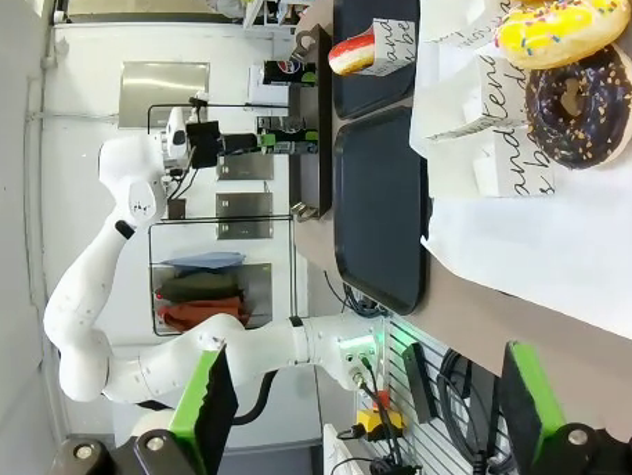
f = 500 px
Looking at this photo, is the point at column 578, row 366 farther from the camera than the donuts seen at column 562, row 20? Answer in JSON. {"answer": true}
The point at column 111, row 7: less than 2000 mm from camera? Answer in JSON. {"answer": false}
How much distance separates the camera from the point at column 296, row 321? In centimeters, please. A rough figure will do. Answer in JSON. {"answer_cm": 111}
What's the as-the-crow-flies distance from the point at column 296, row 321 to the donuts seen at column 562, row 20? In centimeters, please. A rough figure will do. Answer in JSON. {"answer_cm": 95}
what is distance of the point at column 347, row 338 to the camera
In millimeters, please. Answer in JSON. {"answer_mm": 1097}
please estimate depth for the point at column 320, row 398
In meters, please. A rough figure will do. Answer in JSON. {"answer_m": 3.99}
